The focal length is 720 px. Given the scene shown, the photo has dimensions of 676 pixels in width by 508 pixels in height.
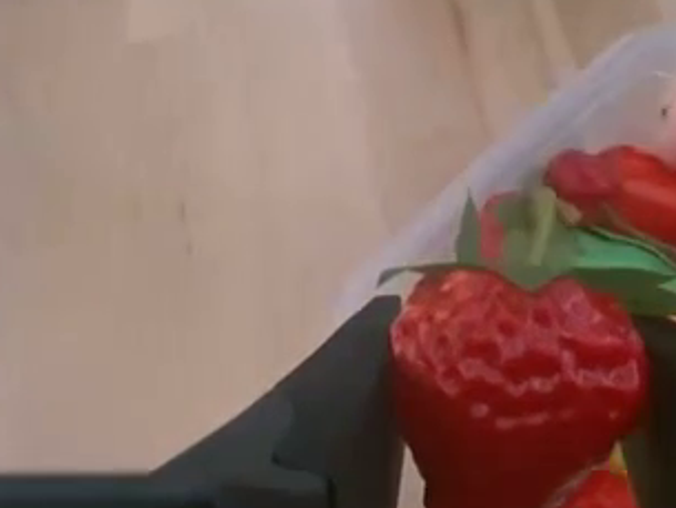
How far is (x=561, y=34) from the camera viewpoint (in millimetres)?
302

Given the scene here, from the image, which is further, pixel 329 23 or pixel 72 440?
pixel 329 23

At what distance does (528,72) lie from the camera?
29.5cm

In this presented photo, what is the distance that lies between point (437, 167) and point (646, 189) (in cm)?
8.2

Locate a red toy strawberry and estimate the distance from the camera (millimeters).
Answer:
(510, 413), 81 millimeters

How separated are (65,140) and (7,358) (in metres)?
0.09

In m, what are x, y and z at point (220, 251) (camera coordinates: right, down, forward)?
(-0.042, -0.001, 0.270)

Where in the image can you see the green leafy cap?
[555,254]

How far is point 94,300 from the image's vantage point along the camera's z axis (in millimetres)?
266

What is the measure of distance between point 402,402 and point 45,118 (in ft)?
0.84

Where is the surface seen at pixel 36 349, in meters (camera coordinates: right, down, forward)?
(-0.102, 0.032, 0.260)

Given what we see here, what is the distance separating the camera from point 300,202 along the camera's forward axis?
0.28 metres

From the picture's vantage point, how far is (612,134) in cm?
24.3

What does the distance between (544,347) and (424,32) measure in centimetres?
25.0

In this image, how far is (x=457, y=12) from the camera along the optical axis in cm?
31.1

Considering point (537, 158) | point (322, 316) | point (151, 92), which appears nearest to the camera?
point (537, 158)

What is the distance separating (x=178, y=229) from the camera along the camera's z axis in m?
0.28

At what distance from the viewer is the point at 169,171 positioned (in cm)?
28.6

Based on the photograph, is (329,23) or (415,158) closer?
(415,158)
